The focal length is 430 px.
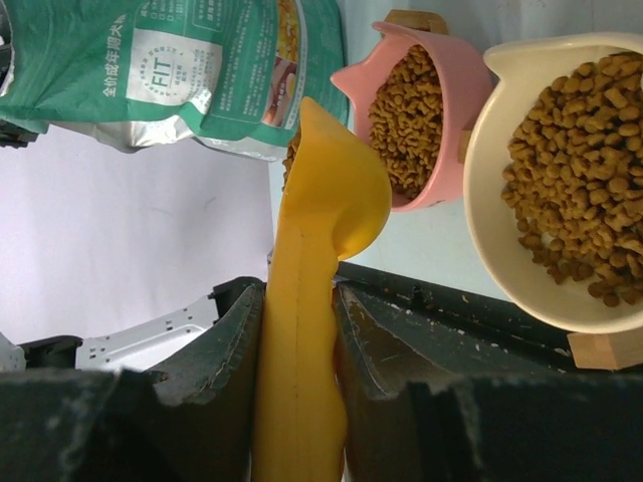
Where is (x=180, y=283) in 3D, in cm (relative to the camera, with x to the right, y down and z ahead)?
(-28.8, 8.7, 86.7)

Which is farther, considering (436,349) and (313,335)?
(436,349)

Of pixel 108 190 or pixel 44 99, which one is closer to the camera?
pixel 44 99

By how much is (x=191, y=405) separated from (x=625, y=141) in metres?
0.213

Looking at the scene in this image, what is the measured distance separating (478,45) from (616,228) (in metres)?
0.173

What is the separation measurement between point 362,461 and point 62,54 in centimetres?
28.4

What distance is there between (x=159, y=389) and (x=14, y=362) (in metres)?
0.591

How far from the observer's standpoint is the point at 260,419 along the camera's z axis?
0.309ft

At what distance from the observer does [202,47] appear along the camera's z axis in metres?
0.309

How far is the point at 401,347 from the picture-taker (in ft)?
0.295

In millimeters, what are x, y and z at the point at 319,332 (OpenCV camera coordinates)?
(-1, 24, 112)

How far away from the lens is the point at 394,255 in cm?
44.0

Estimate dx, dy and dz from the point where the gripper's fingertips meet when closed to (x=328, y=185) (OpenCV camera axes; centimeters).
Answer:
(1.0, -3.9, 1.5)

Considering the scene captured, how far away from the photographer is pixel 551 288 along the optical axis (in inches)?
8.96

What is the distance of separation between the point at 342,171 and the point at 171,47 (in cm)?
20.1

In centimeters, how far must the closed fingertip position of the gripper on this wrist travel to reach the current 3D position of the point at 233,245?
77.5

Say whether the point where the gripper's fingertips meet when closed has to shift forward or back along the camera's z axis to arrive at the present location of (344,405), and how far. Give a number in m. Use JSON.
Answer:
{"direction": "back", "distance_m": 0.049}

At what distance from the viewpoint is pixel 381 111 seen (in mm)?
330

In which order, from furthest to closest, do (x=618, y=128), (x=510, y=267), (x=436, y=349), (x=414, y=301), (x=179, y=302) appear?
1. (x=179, y=302)
2. (x=414, y=301)
3. (x=436, y=349)
4. (x=510, y=267)
5. (x=618, y=128)

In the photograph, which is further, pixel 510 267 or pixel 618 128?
pixel 510 267

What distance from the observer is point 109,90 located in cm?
29.4

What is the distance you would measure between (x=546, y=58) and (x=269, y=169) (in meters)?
0.696

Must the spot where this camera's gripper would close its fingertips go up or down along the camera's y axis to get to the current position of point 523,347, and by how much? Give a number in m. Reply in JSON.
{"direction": "down", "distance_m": 0.055}

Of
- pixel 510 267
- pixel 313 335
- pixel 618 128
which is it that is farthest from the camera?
pixel 510 267

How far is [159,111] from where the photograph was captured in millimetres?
325

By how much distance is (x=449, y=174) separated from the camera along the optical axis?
0.909ft

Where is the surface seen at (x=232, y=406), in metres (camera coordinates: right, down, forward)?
(-0.014, 0.027, 0.069)
